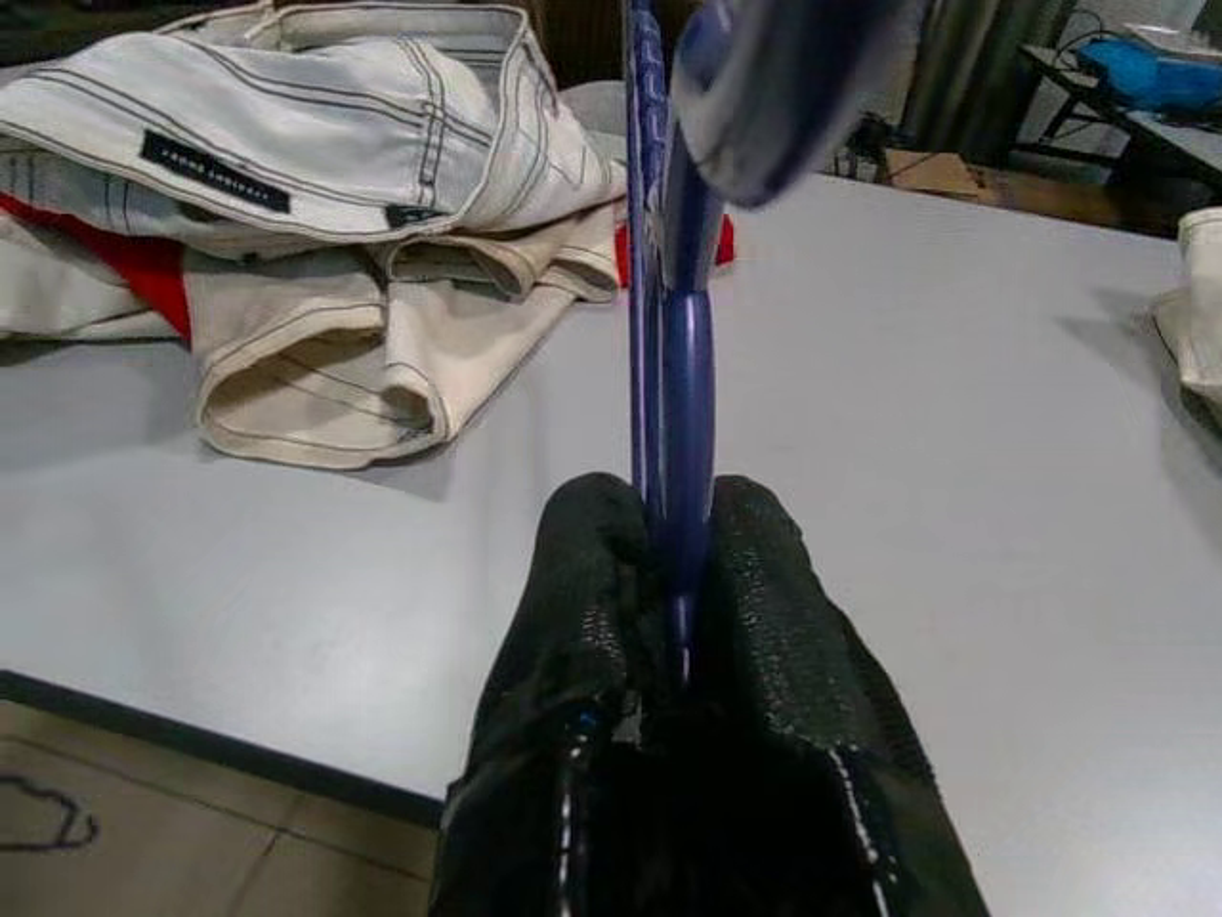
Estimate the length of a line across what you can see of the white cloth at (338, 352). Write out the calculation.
True span: about 16.2 cm
Edges: (201, 368), (548, 329)
Apparent span = sqrt((548 - 201)^2 + (368 - 329)^2) = 349 px
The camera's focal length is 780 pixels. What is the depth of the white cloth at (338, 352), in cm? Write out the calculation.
Distance from the camera = focal length * true span / apparent span = 780 * 16.2 / 349 = 36.2 cm
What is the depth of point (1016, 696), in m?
0.26
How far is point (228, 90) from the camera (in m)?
0.34
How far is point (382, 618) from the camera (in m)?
0.25
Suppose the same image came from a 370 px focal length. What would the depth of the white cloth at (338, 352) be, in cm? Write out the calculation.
Distance from the camera = focal length * true span / apparent span = 370 * 16.2 / 349 = 17.2 cm
